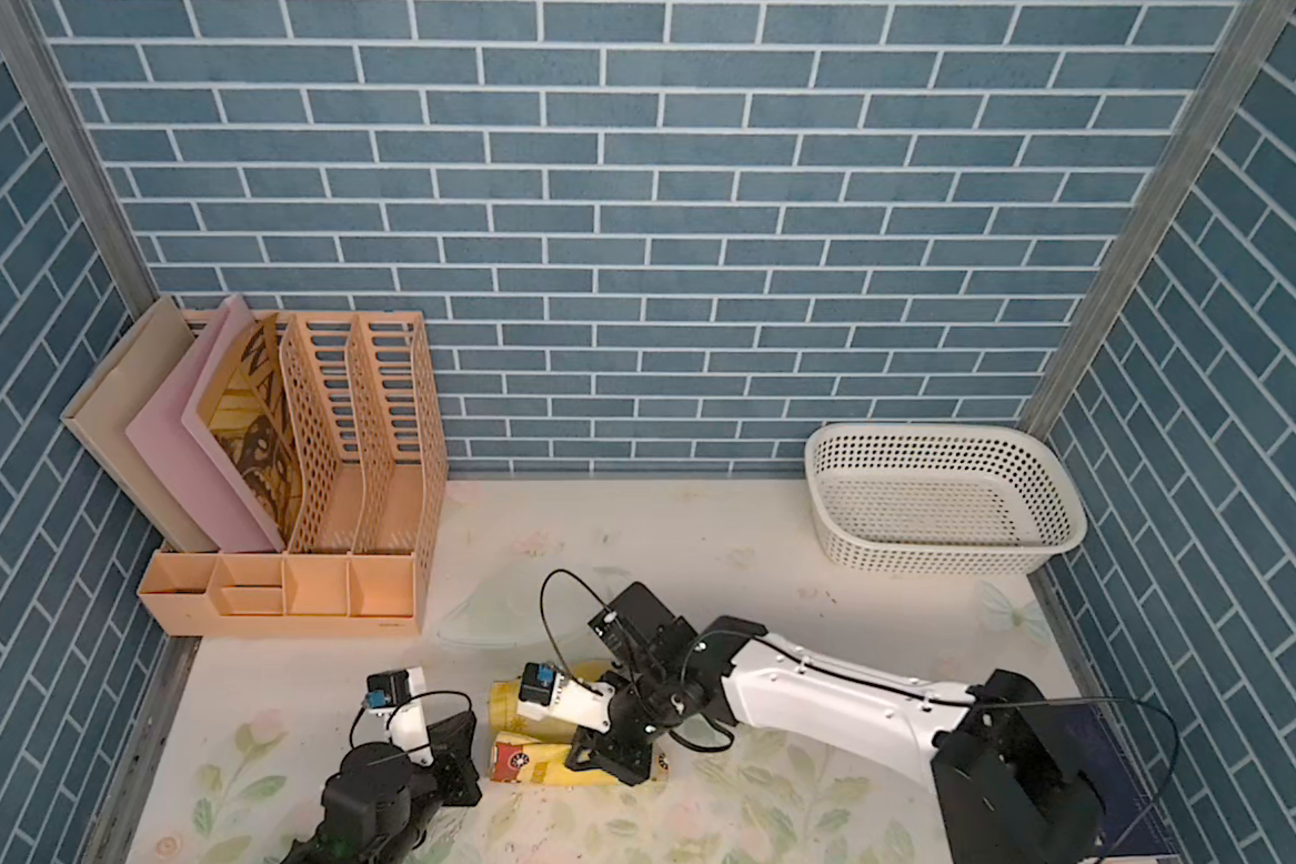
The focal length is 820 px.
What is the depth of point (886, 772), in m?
0.552
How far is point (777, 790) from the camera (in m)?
0.924
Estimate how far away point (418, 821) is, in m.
0.726
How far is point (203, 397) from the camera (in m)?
0.907
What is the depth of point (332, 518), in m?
1.180
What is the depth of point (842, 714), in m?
0.564
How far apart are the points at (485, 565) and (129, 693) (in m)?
0.465
